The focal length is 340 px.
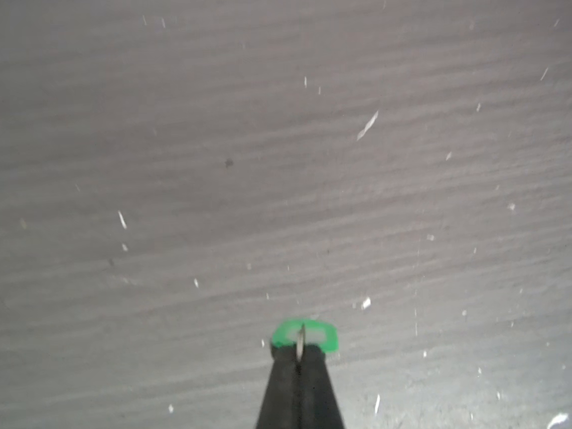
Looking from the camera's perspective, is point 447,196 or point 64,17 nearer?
point 447,196

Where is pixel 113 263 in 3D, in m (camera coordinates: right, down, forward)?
(-0.118, 0.030, 0.239)

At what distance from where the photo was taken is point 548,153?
23.4 centimetres

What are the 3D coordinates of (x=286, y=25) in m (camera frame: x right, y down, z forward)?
(0.001, -0.139, 0.249)

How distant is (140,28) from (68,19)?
5.8 centimetres

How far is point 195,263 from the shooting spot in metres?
0.237

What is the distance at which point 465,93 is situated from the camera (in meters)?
0.240

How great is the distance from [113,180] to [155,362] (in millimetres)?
120

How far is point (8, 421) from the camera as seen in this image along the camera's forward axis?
0.766 ft

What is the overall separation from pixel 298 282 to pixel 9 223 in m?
0.207

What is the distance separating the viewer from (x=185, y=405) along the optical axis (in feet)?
0.755

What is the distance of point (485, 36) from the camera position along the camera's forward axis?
243mm

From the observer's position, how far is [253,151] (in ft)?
0.794

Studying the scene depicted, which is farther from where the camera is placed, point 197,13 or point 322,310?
point 197,13

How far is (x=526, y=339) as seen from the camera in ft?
0.740

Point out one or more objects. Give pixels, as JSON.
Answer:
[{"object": "green-tagged key", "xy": [329, 339]}]

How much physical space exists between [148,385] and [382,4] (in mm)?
305
